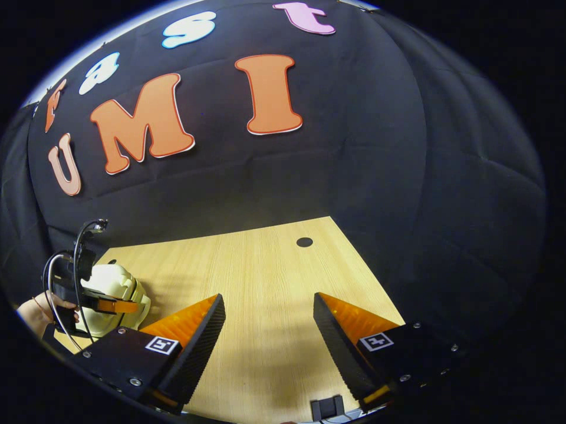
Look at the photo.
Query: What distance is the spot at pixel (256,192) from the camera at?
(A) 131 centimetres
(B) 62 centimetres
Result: (B)
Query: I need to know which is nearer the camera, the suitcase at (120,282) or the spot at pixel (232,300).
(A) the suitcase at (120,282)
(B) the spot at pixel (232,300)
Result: (A)
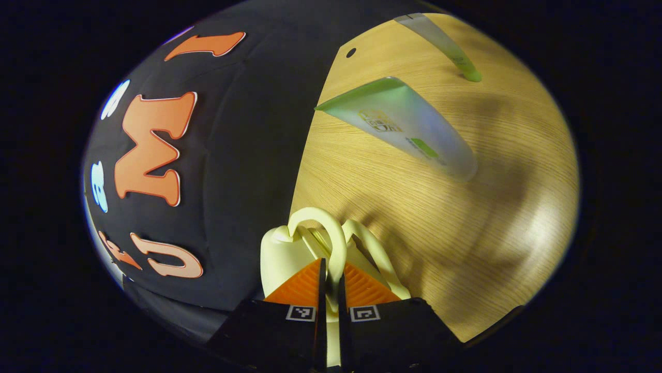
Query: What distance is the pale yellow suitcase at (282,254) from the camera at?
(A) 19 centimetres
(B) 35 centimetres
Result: (A)
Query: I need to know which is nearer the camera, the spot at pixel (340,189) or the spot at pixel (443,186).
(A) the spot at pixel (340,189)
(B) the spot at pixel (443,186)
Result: (B)
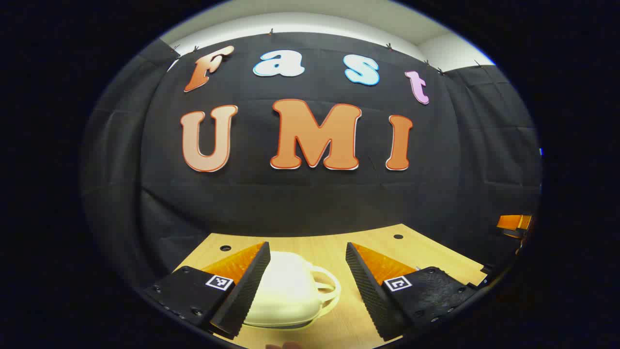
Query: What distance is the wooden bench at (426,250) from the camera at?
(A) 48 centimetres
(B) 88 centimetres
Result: (A)
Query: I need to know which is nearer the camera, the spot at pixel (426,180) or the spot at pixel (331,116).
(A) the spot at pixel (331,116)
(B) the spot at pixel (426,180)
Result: (A)
